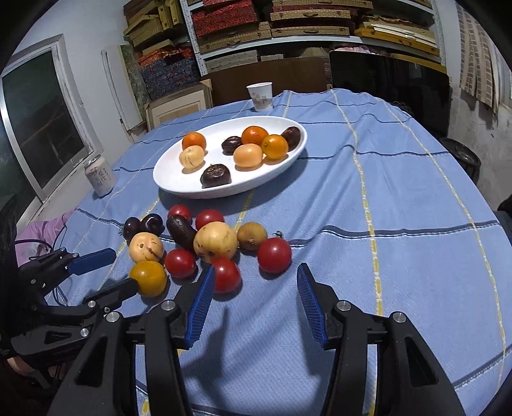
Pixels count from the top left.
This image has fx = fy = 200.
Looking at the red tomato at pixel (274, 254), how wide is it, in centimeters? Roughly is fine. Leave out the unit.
3
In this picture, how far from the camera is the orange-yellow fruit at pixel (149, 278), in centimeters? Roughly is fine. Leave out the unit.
15
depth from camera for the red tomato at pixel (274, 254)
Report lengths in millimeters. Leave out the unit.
157
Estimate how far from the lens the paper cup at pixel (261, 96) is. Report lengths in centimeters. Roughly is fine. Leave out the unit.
48
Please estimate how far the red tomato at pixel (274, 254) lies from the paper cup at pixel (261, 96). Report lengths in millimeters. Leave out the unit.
493
